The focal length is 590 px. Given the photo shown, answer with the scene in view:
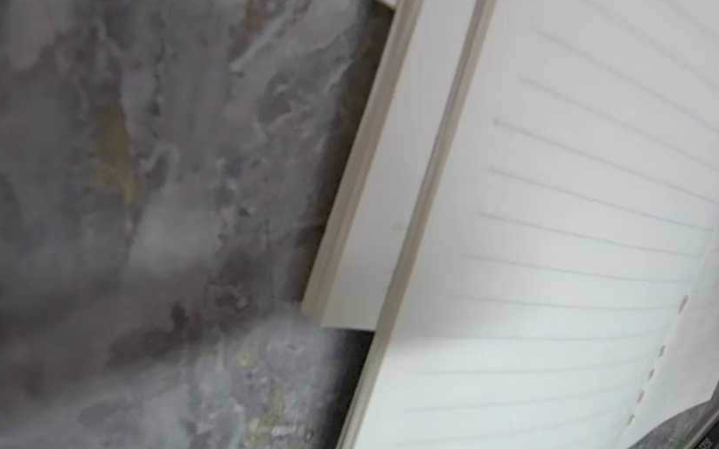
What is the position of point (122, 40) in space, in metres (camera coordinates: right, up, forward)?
(-0.028, 0.021, 0.074)

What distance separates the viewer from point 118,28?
0.241 ft

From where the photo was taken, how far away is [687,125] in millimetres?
149

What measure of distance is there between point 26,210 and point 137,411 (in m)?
0.034

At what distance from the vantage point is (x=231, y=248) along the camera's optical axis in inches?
3.64

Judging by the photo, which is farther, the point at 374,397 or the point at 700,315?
the point at 700,315

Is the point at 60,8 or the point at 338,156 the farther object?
the point at 338,156

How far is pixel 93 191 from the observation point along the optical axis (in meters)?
0.077

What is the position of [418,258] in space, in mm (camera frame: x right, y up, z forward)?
(11, -6, 106)

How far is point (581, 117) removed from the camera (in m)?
0.119

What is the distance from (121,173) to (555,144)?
81 mm

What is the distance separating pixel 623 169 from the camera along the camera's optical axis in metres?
0.135

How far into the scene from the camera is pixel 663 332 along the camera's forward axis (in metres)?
0.205

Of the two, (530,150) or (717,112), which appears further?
(717,112)

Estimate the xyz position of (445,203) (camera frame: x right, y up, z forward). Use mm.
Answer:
(16, 3, 106)

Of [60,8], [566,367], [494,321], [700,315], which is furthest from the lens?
[700,315]

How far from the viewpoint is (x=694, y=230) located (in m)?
0.186

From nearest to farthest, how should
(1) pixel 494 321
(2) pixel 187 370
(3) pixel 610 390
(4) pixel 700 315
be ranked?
1. (2) pixel 187 370
2. (1) pixel 494 321
3. (3) pixel 610 390
4. (4) pixel 700 315

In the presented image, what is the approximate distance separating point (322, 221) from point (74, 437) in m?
0.047

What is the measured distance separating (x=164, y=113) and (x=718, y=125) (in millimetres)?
156

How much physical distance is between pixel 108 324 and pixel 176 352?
0.039 feet

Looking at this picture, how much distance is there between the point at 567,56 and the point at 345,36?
0.147 feet

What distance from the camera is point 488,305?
0.405 ft
